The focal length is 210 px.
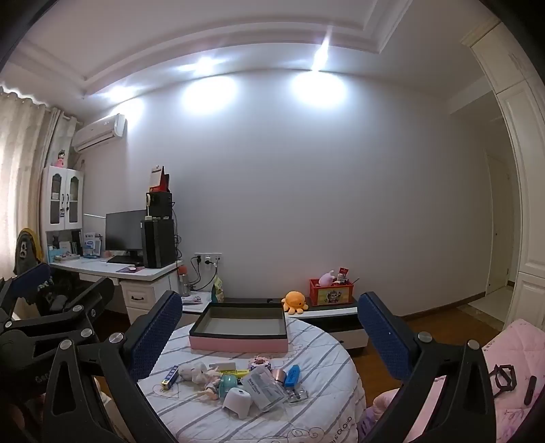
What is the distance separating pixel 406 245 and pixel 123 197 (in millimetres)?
2797

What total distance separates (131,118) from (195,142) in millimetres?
957

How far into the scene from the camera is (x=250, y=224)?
1698 millimetres

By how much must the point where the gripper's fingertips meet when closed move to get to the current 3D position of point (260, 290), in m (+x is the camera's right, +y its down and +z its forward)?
(-0.069, 0.441, 1.595)

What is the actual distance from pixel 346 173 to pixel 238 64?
1454 millimetres

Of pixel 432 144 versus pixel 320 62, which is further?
pixel 432 144

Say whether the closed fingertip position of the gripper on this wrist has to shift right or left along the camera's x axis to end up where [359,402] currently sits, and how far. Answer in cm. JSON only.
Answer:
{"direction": "right", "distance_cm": 19.5}

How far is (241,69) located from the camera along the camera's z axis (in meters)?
1.590

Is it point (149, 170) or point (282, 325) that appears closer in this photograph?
point (282, 325)

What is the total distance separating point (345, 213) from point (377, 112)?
110.5cm

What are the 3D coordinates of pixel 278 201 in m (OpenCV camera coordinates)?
(0.086, -0.255, 1.684)

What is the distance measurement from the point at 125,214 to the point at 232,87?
1546mm

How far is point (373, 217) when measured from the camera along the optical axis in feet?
5.494

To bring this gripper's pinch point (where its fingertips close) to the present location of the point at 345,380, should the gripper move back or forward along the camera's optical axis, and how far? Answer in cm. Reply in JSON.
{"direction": "forward", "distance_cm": 23.4}

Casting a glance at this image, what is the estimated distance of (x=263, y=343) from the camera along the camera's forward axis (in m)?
0.508

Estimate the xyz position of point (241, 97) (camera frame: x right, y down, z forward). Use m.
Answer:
(-0.245, -1.260, 1.641)

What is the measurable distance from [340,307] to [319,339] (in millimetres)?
996

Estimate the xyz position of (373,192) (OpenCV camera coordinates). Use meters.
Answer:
(0.930, -0.360, 1.663)

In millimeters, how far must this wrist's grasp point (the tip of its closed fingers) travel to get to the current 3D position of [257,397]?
319

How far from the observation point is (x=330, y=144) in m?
1.649

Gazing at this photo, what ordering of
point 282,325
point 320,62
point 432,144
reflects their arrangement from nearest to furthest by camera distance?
point 282,325, point 320,62, point 432,144

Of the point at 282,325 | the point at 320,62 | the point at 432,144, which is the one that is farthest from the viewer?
the point at 432,144

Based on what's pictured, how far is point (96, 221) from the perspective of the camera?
175.4 cm

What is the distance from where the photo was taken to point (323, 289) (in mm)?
1495

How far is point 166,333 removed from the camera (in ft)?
0.300

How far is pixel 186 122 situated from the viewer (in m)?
1.665
